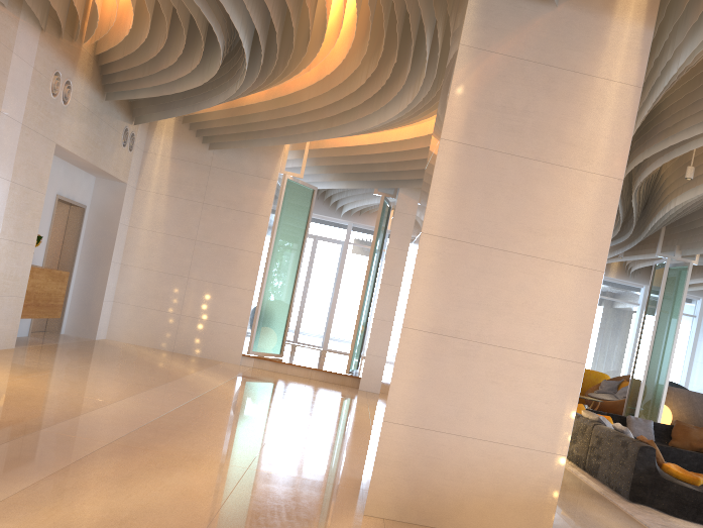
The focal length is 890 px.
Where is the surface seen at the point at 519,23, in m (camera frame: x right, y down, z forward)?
(1.11, -1.57, 5.91)

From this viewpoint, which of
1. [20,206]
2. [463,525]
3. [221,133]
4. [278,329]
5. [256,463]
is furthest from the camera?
[278,329]

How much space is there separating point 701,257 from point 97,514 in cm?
1393

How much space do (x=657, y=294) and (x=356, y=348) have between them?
18.4 feet

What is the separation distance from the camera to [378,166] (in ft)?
49.8

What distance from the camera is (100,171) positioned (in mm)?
14073

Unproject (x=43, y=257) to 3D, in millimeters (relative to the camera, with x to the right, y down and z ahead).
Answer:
(-4418, -63, 13539)

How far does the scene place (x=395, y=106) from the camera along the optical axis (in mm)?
10089

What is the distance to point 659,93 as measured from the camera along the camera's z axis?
281 inches

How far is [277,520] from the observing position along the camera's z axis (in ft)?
17.1

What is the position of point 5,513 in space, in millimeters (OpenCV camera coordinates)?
(-1653, 1201, 4413)

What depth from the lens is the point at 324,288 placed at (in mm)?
23090

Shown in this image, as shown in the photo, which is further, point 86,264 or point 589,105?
point 86,264

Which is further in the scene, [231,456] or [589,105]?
[231,456]

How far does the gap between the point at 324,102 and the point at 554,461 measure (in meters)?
6.91

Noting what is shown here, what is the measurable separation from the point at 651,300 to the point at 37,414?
12181 mm

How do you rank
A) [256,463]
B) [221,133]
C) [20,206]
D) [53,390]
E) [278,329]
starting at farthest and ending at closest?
[278,329] > [221,133] > [20,206] > [53,390] > [256,463]

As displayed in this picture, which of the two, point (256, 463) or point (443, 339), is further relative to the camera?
point (256, 463)

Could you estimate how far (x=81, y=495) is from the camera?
5002 mm

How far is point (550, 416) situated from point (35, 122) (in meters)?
7.64

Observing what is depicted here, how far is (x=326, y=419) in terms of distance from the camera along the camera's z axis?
34.1 feet

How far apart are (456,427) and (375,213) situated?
56.0ft

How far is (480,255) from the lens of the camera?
5.83 metres
